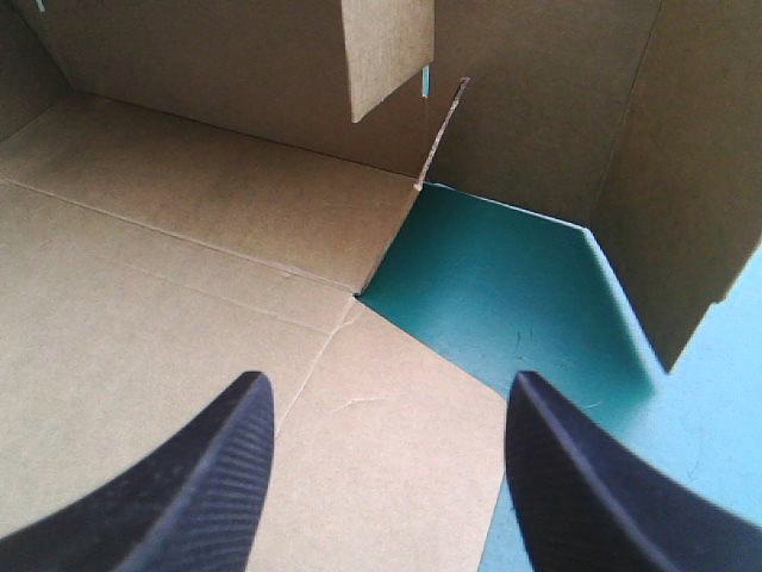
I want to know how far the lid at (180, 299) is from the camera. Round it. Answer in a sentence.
I'd say 31 cm.

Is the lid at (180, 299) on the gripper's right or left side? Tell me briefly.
Going by the photo, left.

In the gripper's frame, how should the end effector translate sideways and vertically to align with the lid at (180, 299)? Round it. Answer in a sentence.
It's 11 cm to the left and 6 cm down in the gripper's frame.

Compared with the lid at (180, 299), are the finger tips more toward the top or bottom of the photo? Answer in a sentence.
The finger tips are closer to the bottom edge than the lid at (180, 299).

